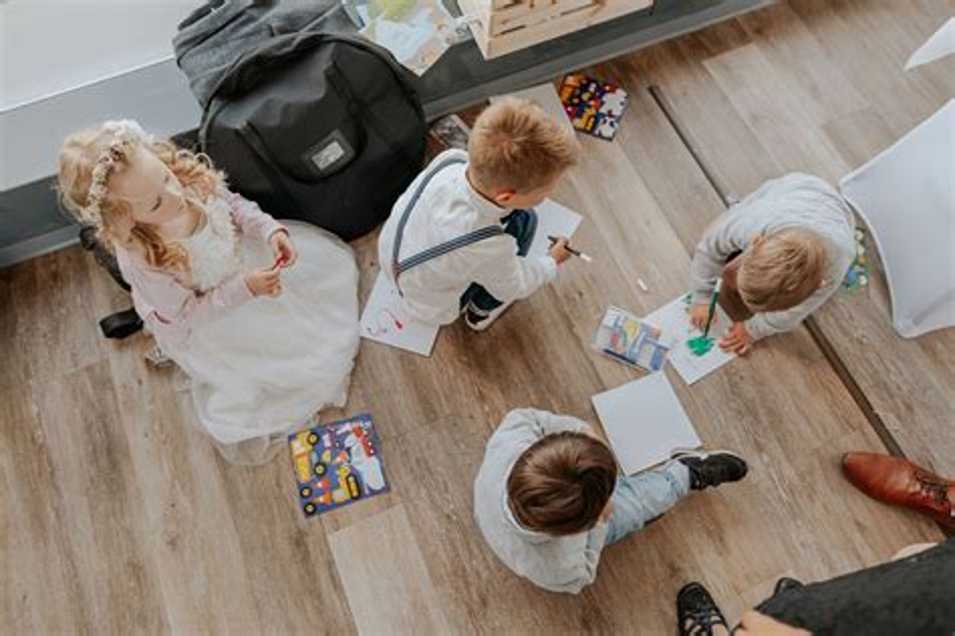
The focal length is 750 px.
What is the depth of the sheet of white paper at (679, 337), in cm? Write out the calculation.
Endpoints: (673, 299), (714, 371)
Real span ≈ 23.6 cm
Span in pixels = √((714 − 673)² + (371 − 299)²) = 83 px
Distance from the camera = focal length × real span / span in pixels = 750 × 23.6 / 83 = 213.3 cm
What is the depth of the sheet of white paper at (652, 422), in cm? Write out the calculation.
Endpoints: (627, 382), (660, 463)
Real span ≈ 23.8 cm
Span in pixels = √((660 − 627)² + (463 − 382)²) = 87 px
Distance from the camera = focal length × real span / span in pixels = 750 × 23.8 / 87 = 205.2 cm
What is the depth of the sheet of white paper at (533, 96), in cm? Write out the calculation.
Endpoints: (489, 100), (574, 132)
Real span ≈ 28.9 cm
Span in pixels = √((574 − 489)² + (132 − 100)²) = 91 px
Distance from the camera = focal length × real span / span in pixels = 750 × 28.9 / 91 = 238.2 cm
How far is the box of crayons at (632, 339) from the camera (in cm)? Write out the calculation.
Endpoints: (598, 324), (666, 355)
Real span ≈ 20.9 cm
Span in pixels = √((666 − 598)² + (355 − 324)²) = 75 px
Distance from the camera = focal length × real span / span in pixels = 750 × 20.9 / 75 = 209.0 cm
